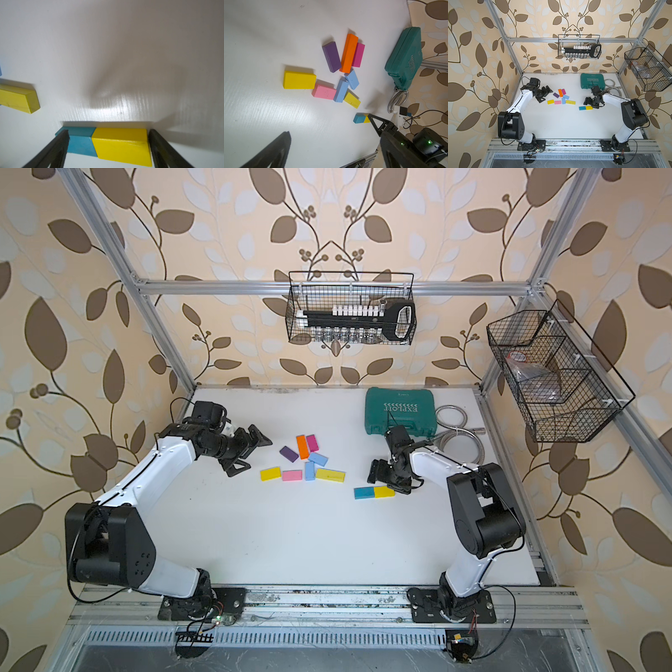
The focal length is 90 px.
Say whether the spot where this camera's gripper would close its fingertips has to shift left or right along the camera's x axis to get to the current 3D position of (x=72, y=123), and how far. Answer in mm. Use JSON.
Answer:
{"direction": "left", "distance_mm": 48}

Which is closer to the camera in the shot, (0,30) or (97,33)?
(97,33)

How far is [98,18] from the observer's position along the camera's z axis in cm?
7.7

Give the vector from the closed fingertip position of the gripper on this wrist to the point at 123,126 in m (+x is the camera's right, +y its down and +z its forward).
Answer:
(0.017, -0.007, 0.009)

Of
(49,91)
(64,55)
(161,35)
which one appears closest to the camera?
(161,35)

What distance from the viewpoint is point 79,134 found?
0.112 m

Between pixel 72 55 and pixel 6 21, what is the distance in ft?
0.296

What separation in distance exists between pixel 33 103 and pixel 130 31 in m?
0.147

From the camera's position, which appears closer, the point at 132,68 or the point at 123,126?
the point at 132,68

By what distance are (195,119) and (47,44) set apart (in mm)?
155

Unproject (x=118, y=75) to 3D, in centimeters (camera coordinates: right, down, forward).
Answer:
(0.6, -0.7, 8.9)

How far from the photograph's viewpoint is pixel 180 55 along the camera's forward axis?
7.2 cm

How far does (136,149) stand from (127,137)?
0.040 ft

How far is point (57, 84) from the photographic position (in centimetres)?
11.0

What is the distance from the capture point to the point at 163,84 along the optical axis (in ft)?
0.268

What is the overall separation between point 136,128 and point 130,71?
5.7 centimetres

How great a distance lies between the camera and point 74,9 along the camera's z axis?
0.080 m

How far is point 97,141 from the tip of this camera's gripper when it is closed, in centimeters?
1.8

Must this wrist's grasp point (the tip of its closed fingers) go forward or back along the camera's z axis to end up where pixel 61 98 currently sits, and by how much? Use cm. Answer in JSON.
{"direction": "forward", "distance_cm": 2.1}

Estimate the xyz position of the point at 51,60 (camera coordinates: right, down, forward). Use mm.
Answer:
(-68, -25, 101)

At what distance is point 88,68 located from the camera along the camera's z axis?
94 mm

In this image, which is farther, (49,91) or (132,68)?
(49,91)

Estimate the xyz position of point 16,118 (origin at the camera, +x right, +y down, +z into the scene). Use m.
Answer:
(-0.169, 0.057, 0.158)

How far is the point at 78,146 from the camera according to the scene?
0.379ft

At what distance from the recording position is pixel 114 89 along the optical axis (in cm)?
9.5

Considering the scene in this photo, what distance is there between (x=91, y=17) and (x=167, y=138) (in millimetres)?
126

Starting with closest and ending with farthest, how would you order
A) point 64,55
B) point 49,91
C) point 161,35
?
point 161,35
point 64,55
point 49,91
